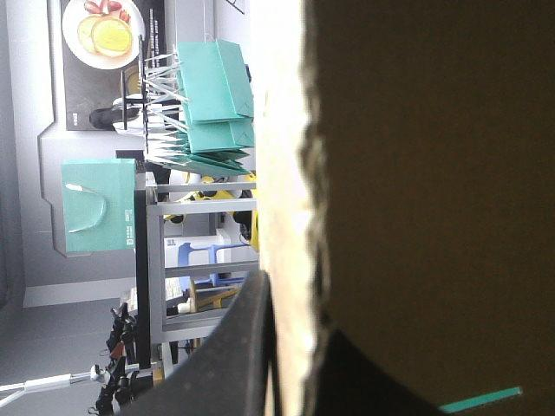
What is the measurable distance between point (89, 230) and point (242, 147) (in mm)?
831

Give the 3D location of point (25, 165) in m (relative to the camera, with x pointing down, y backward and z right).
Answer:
(-0.241, -5.061, -2.904)

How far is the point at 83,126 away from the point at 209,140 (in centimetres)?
368.0

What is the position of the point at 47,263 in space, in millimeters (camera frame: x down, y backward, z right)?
(969, -5472, -2868)

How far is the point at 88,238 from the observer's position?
2061 mm

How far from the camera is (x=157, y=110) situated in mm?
2096

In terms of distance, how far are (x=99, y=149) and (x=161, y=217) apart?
3718 millimetres

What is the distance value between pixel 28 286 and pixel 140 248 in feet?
15.195

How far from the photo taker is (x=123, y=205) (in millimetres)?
2088

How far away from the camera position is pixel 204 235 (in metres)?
5.694

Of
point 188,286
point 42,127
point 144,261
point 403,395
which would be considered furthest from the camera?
point 42,127

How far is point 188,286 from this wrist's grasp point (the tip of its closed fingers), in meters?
3.581

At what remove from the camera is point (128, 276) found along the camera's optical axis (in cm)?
577.8

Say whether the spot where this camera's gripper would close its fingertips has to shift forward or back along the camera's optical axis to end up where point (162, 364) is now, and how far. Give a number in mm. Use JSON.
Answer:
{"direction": "forward", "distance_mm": 1791}

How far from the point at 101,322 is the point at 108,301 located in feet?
2.038

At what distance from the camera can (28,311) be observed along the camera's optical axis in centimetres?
525.3

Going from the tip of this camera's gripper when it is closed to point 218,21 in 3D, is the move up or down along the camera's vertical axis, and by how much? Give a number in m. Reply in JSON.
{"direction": "up", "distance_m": 2.006}

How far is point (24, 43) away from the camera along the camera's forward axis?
15.448 feet

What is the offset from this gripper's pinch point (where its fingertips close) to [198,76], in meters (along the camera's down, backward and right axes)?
(-0.546, -1.887, -0.357)

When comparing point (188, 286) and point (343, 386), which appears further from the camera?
point (188, 286)

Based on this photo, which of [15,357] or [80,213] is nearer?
[80,213]

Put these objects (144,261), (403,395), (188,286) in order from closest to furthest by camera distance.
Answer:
(403,395) → (144,261) → (188,286)

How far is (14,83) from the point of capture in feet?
15.740

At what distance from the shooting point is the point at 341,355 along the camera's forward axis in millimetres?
75

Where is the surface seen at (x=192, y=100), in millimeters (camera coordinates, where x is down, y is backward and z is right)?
(-388, -1943, -372)

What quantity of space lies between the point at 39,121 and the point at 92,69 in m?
0.856

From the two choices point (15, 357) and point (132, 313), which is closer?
point (132, 313)
